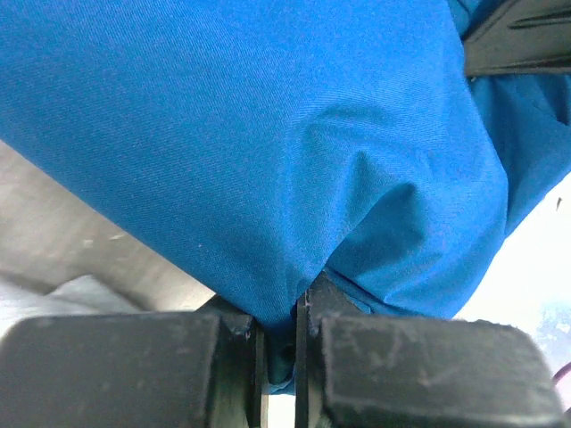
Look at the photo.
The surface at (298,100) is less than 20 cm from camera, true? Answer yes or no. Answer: Yes
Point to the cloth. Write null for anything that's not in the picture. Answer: (268,160)
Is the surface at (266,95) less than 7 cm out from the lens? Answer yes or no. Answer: No
